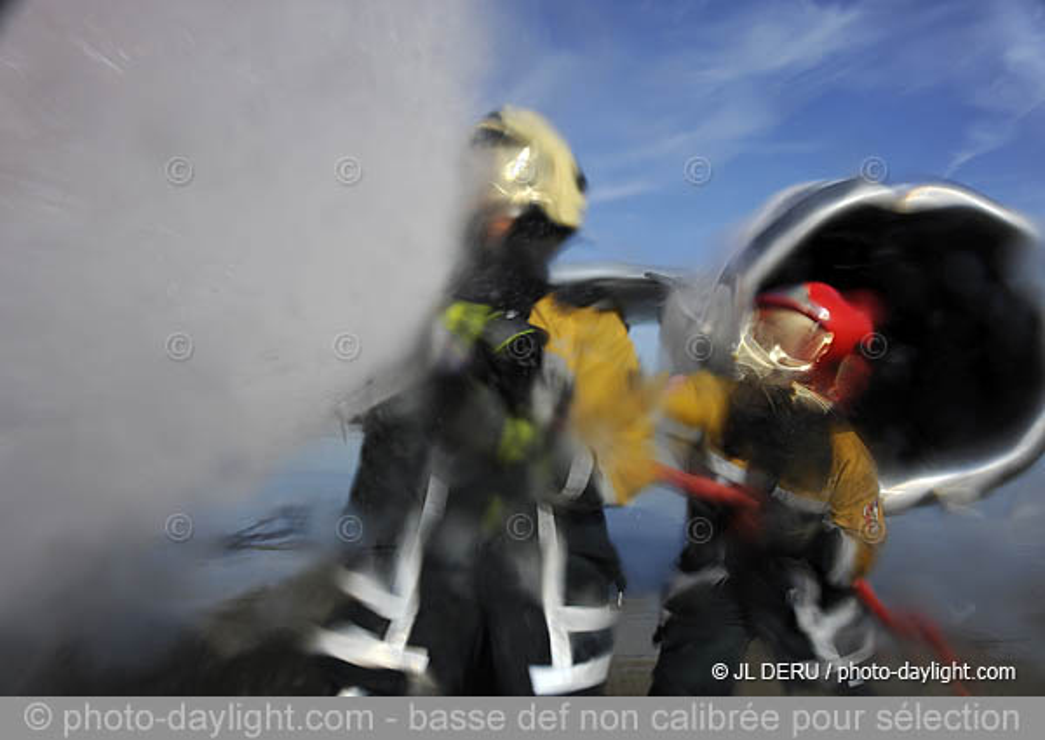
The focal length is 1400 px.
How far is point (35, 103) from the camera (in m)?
3.24
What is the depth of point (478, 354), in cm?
303.8
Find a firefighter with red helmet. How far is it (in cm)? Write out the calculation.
Position in the image: (782, 498)
Endpoints: (727, 693), (810, 282)
Span in the image = √((810 − 727)² + (693 − 282)²) = 419 px
Physical span ≈ 99.9 cm
Distance = focal length × physical span ÷ span in the image = 1400 × 99.9 ÷ 419 = 333.8 cm
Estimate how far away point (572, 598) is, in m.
3.11
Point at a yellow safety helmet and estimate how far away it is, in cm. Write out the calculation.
Position in the image: (532, 168)
Endpoints: (488, 115), (579, 227)
Span in the image = √((579 − 488)² + (227 − 115)²) = 144 px
Physical span ≈ 31.9 cm
Distance = focal length × physical span ÷ span in the image = 1400 × 31.9 ÷ 144 = 310.1 cm
